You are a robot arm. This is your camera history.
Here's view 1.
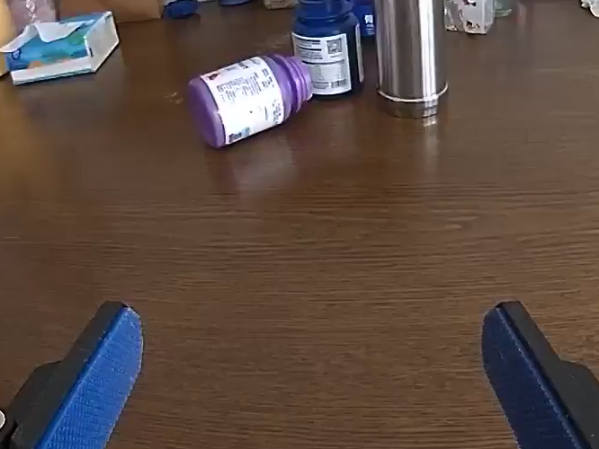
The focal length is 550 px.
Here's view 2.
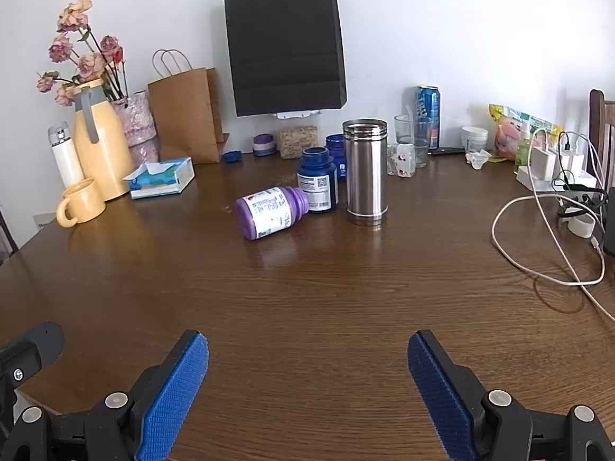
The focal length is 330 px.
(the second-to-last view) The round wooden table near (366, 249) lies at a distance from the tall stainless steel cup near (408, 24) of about 0.195 meters.
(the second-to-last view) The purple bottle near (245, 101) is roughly 0.063 meters across.
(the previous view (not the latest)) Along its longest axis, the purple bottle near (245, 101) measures 0.106 meters.
